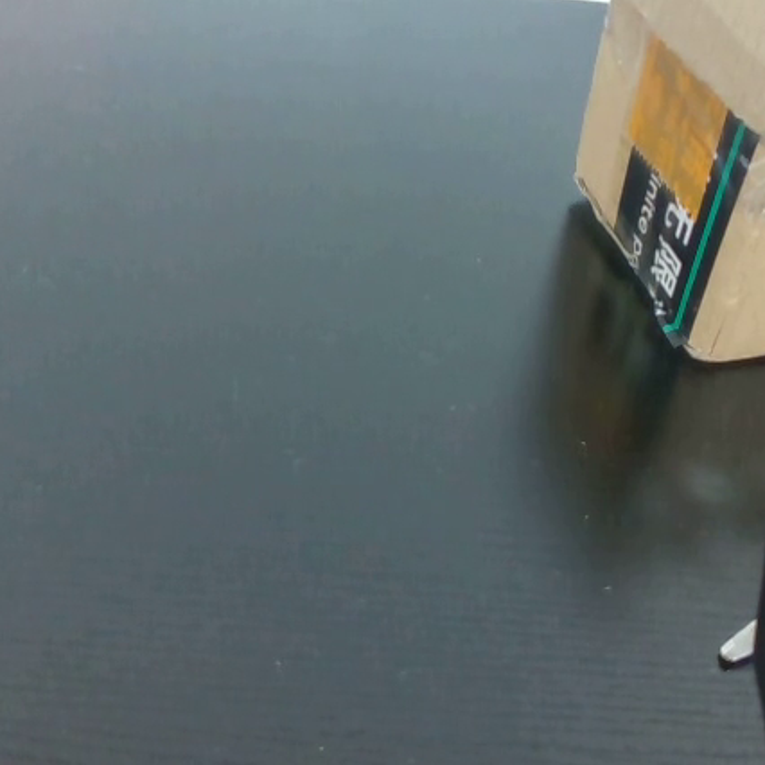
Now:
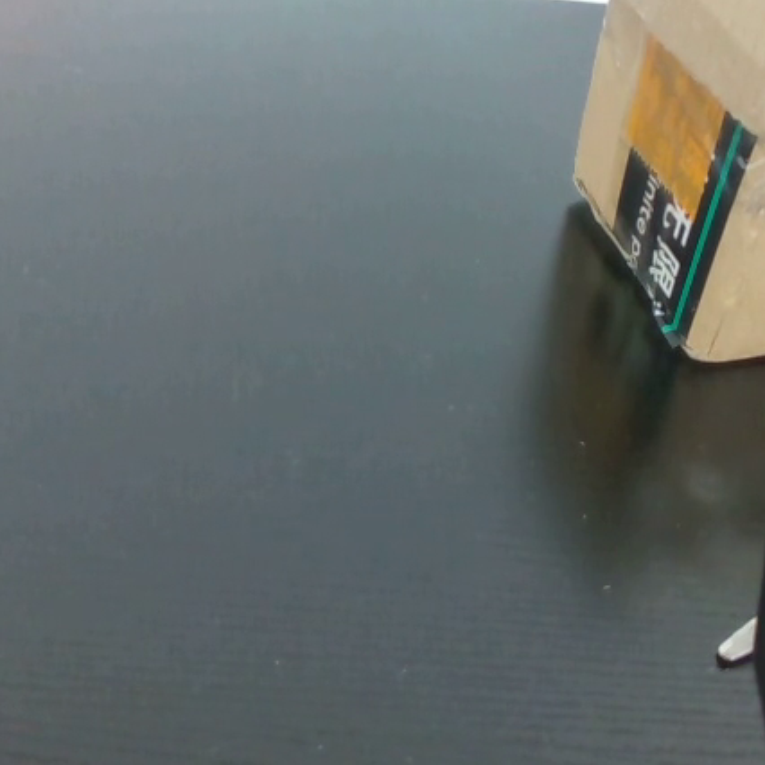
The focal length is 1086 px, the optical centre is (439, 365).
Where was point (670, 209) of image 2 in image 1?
[672, 208]
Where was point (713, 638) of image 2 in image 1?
[715, 639]
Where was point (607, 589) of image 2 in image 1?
[609, 590]
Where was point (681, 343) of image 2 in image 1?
[683, 343]
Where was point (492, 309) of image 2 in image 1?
[493, 308]
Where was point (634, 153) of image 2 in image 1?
[636, 152]
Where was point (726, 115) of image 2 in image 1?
[728, 114]
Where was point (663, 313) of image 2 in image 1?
[665, 312]
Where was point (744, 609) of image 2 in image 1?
[745, 610]
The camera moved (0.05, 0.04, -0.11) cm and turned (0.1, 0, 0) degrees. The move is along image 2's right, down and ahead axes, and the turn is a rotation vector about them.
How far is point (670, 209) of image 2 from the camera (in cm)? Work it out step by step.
Match in image 1: (672, 208)
Lens distortion: small
With the camera's turn undone = (672, 208) rotated by (-0.1, 0, 0) degrees = (672, 210)
Disparity in x = 672 - 670 = 2 px, too small to triangulate
Depth by eye: about 34.4 cm
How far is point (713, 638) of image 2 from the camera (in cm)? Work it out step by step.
Match in image 1: (715, 639)
Lens distortion: small
With the camera's turn undone = (715, 639) rotated by (-0.1, 0, 0) degrees = (715, 641)
Disparity in y = 641 - 638 = 3 px, too small to triangulate
Depth by eye: about 26.9 cm
